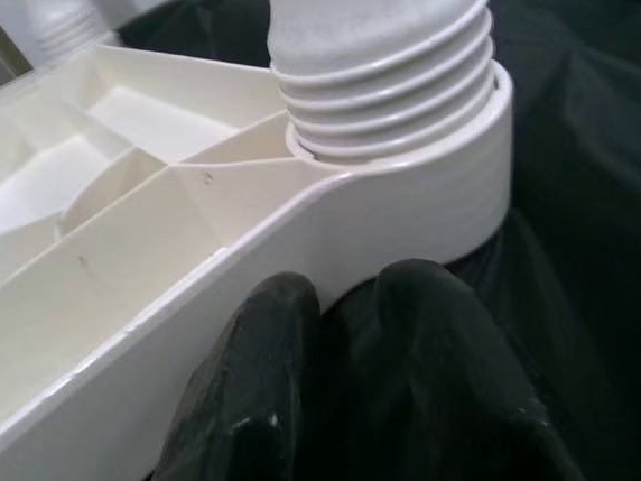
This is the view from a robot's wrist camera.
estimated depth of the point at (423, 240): 0.110 meters
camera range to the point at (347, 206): 0.101 meters
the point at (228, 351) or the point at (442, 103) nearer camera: The point at (228, 351)
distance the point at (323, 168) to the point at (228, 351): 0.051 meters
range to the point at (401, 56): 0.086 meters
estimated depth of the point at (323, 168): 0.102 meters
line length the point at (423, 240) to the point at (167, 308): 0.061 meters
